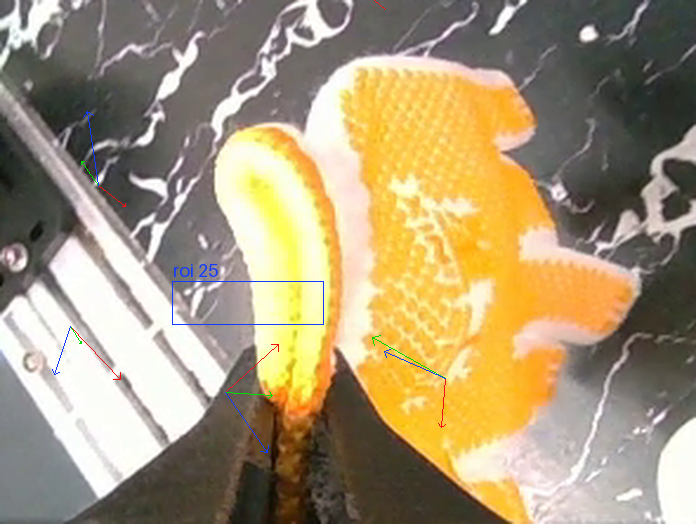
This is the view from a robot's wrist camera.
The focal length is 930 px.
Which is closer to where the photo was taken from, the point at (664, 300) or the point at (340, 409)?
The point at (340, 409).
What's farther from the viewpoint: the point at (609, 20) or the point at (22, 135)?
The point at (22, 135).
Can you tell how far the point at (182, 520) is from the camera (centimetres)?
About 7.8 centimeters.
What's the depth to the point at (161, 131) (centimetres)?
About 41.8 centimeters.
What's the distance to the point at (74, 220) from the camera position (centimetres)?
About 43.8 centimeters.
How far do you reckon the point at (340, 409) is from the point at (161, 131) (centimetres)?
About 32.7 centimeters.
